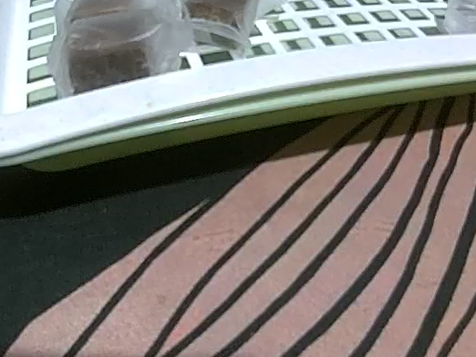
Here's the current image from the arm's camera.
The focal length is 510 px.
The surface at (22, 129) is 4 cm above the table.
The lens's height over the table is 12 cm.
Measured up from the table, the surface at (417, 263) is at 0 cm.
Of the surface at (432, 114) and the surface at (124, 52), the surface at (124, 52) is higher.
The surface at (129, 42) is 4 cm above the table.
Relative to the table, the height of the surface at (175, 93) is 4 cm.
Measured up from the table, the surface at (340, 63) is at 4 cm.
